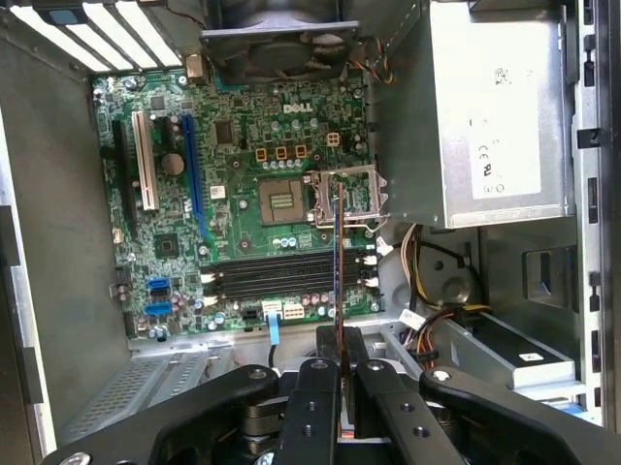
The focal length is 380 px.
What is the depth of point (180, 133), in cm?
34.6
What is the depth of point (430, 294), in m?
0.388
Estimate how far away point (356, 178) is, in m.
0.362
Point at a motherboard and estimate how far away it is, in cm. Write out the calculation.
Position in the image: (223, 174)
Opposite edges: (110, 209), (383, 185)
Size in the image = sqrt((383 - 110)^2 + (209 - 185)^2) = 274 px
Physical size ≈ 24.8 cm
Depth = focal length * physical size / size in the image = 380 * 24.8 / 274 = 34.4 cm
